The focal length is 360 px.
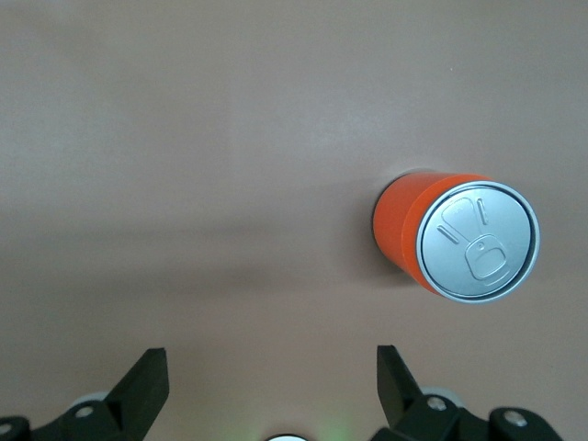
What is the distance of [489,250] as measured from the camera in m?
0.454

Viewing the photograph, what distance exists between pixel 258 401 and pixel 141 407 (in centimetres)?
65.9

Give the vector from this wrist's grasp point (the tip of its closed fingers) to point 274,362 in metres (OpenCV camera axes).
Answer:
(-0.033, 0.218, 0.537)

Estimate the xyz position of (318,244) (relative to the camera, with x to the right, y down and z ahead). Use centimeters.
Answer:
(4.1, 4.3, 66.7)

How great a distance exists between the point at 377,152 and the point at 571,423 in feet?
2.271

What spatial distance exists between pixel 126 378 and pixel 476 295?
44.1 centimetres

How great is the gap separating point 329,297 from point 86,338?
1.571ft

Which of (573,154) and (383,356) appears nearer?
(383,356)

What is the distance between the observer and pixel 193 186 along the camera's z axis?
2.124 feet

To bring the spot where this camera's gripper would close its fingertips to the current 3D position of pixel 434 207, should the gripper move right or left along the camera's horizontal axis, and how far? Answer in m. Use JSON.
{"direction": "right", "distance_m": 0.185}

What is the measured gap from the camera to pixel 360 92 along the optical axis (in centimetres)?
62.8

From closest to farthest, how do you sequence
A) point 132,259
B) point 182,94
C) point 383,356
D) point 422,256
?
point 383,356 < point 422,256 < point 182,94 < point 132,259

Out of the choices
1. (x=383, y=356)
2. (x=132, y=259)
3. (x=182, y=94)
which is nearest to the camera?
(x=383, y=356)

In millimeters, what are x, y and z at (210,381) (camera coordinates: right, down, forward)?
(-170, 318, 704)

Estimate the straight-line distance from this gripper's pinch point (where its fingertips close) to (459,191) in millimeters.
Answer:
368

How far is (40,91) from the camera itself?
618 mm

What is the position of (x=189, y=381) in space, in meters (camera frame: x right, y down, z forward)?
(-0.212, 0.318, 0.703)

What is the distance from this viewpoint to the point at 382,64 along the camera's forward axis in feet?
2.041

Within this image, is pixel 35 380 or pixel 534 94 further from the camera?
pixel 35 380

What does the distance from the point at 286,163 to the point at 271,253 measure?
169mm

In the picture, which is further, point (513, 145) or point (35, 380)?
point (35, 380)

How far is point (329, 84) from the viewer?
0.625m

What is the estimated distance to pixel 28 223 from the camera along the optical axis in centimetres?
65.2

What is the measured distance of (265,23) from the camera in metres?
0.608

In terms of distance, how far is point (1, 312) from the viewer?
676mm

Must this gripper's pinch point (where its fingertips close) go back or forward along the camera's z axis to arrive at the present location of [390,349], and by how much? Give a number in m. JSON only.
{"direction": "back", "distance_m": 0.020}

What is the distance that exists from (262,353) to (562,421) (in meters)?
0.637
